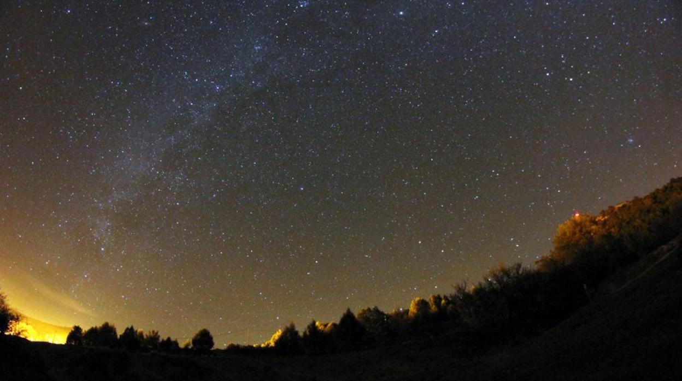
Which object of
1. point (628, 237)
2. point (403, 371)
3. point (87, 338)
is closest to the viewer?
point (403, 371)

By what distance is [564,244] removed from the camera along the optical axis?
49094 millimetres

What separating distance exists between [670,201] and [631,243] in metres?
9.26

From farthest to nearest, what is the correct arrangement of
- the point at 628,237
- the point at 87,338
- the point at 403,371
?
the point at 87,338
the point at 628,237
the point at 403,371

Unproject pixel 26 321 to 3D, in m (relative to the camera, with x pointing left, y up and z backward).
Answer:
(38.15, -15.94, -48.72)

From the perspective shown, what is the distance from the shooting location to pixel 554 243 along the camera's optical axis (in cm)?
5147

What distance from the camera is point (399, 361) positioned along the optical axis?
97.1 feet

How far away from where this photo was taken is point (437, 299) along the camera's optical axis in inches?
1898

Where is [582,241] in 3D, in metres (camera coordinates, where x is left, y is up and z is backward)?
(-26.77, -5.66, -44.47)

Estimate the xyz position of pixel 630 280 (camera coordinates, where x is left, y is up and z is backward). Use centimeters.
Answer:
(-1900, -590, -2638)

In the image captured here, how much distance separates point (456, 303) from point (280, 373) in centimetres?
1691

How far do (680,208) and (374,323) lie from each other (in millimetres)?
30560

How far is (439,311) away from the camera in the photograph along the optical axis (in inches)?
1759

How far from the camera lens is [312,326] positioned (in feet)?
140

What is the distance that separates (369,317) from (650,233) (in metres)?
28.8

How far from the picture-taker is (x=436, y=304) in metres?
47.2

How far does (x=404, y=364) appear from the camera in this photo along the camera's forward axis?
94.0ft

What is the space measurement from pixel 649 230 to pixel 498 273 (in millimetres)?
13366

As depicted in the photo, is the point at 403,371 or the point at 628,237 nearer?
the point at 403,371

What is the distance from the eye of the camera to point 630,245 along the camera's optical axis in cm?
3319

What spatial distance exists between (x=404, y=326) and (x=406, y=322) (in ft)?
2.55
